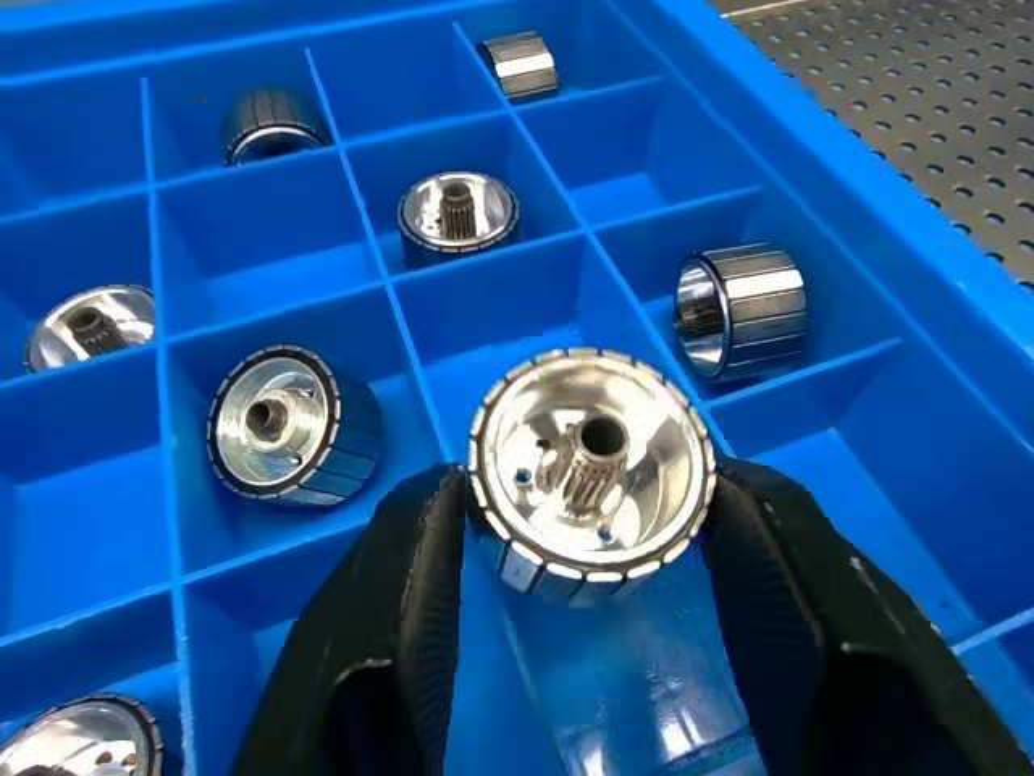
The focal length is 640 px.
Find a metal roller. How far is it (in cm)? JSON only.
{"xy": [592, 463], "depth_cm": 10.0}
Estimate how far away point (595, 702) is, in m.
0.129
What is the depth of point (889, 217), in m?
0.135
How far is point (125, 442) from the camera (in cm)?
16.1
